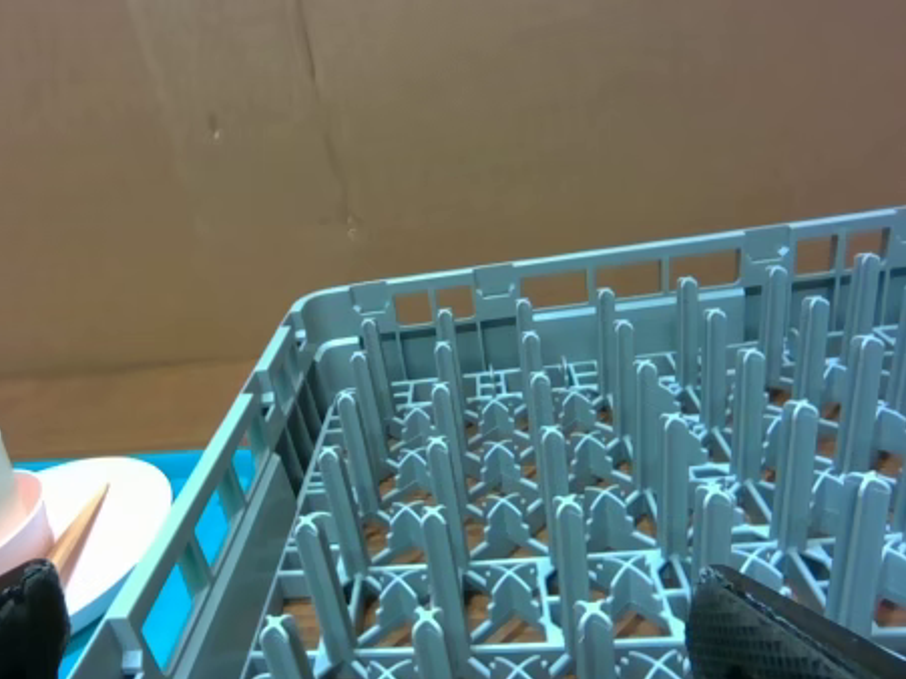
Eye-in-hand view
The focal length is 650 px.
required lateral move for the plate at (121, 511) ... left
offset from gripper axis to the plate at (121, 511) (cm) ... left: 17; down: 20
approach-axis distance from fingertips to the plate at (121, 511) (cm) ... 28
